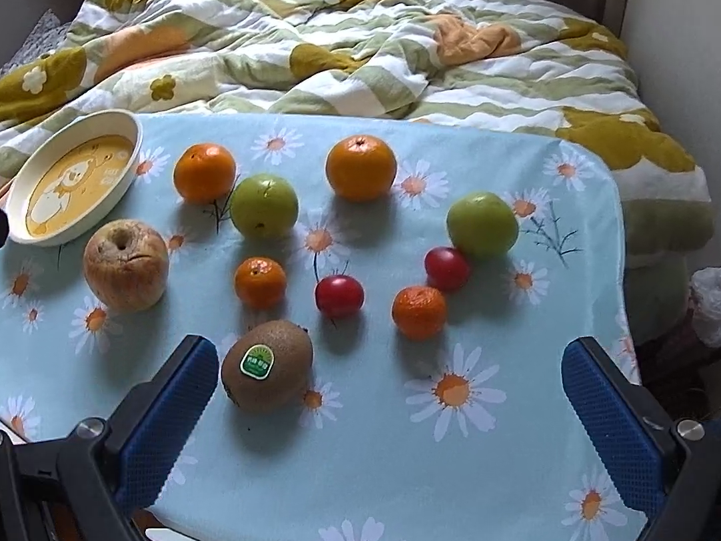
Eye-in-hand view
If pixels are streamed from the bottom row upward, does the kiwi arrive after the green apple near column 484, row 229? No.
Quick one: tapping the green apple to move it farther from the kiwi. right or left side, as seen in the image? Left.
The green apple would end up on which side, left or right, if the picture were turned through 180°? Left.
